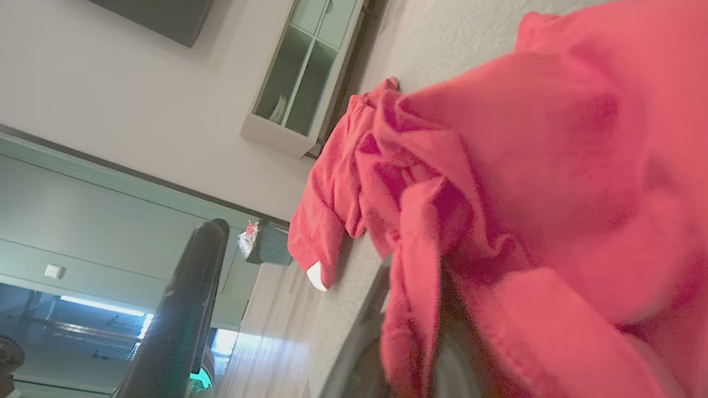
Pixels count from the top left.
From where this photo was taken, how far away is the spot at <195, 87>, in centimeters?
about 197.7 centimeters
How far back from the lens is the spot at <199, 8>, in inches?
about 76.4 inches
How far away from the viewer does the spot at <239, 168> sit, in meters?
about 2.022 meters
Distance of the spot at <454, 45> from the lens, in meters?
about 0.333 meters
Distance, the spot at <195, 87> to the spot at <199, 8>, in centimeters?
about 35.7 centimeters
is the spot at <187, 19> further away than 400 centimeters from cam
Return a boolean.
false
